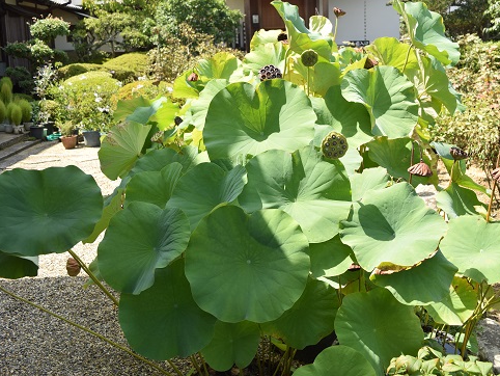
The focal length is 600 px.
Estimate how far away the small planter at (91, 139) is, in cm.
848.4
